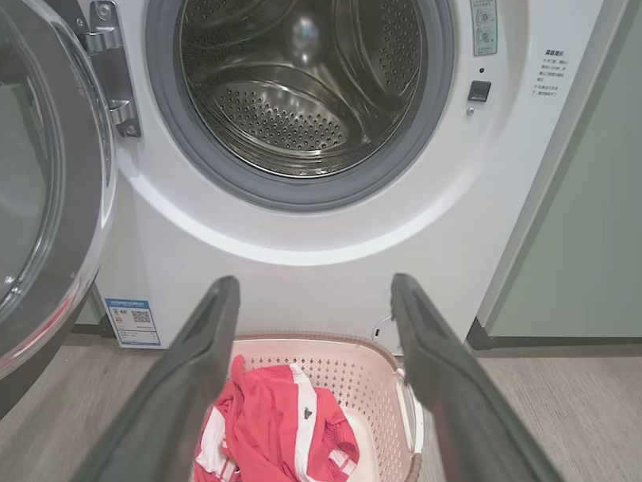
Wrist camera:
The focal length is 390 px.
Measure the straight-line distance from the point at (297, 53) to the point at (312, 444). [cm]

69.9 centimetres

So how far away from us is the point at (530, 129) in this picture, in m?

0.455 metres

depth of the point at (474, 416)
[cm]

6.5 centimetres

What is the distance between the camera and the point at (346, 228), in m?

0.563 metres

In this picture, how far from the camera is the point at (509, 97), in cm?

44.0 centimetres

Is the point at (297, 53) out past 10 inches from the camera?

yes

